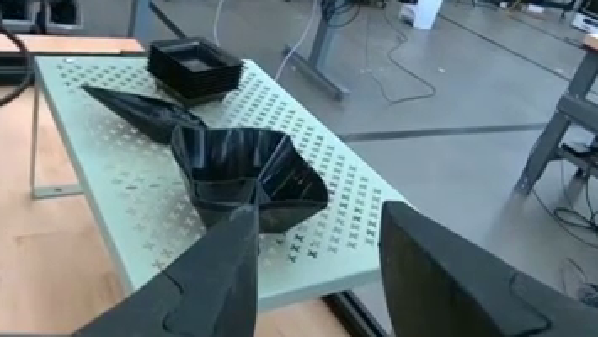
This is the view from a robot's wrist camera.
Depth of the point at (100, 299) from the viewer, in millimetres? 463
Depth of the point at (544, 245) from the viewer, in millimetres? 2439
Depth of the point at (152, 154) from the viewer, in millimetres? 394
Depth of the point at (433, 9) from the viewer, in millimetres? 4889
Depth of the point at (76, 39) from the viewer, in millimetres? 893
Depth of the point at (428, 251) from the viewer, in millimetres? 84
